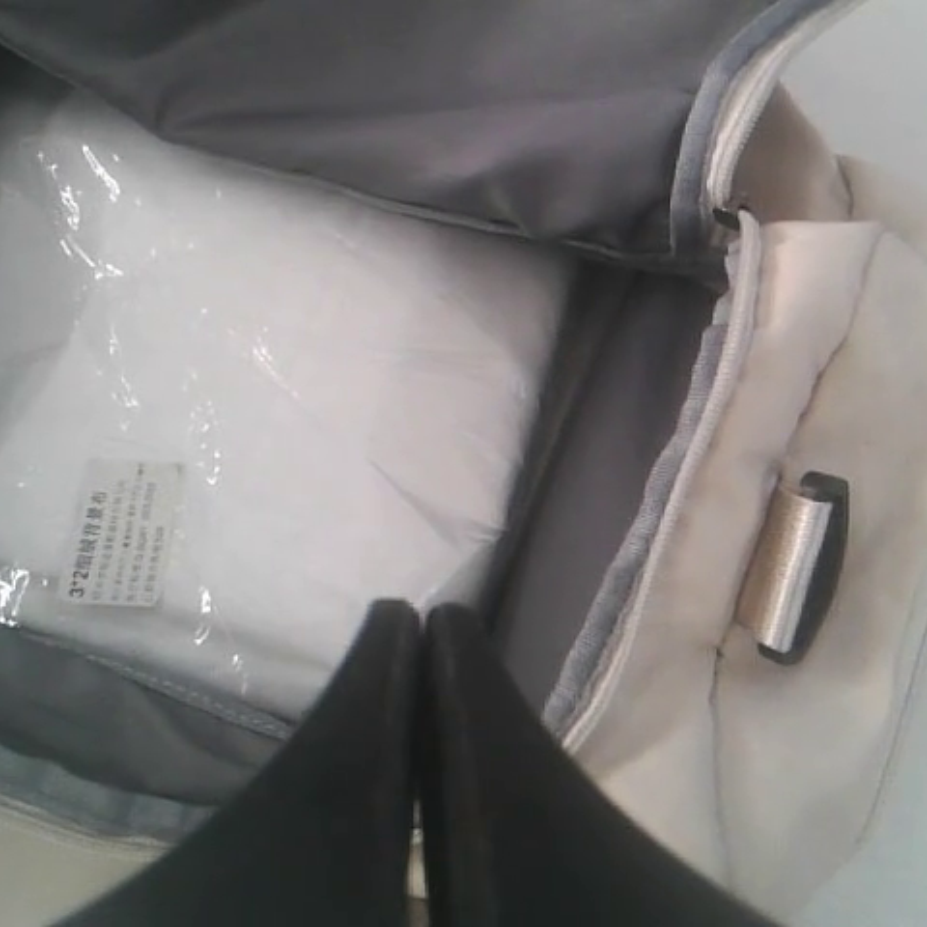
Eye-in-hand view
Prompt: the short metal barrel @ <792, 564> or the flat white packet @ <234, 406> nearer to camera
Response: The short metal barrel is closest.

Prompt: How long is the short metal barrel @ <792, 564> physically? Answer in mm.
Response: I'd put the short metal barrel @ <792, 564> at 47 millimetres.

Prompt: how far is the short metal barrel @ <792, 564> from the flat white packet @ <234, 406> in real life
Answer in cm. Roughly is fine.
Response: About 18 centimetres.

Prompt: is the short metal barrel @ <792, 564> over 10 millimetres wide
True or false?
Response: true

